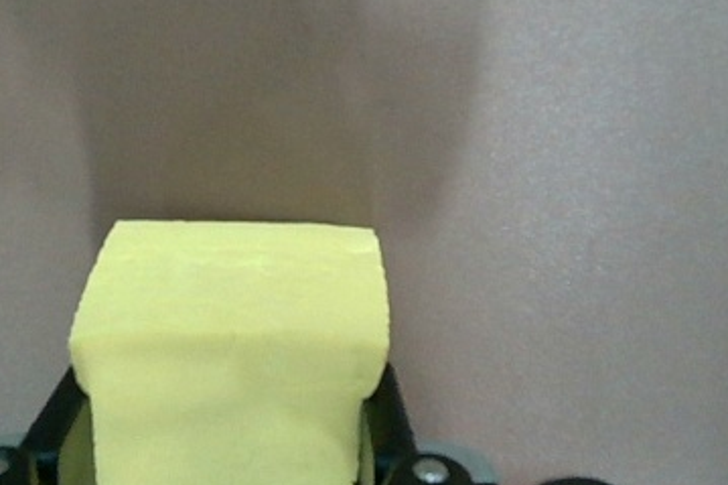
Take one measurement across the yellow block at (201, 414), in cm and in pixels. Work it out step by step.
Real size ~ 4.6 cm
Opposite edges: (94, 414), (357, 414)
Size in the image = 357 - 94 = 263 px
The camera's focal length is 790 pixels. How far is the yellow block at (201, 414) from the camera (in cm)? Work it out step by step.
Depth = focal length * real size / size in the image = 790 * 4.6 / 263 = 13.8 cm
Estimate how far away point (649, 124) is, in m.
0.174
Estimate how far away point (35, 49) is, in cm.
18.9
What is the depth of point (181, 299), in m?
0.147
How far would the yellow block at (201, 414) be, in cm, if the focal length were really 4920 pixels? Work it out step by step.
Depth = focal length * real size / size in the image = 4920 * 4.6 / 263 = 86.1 cm
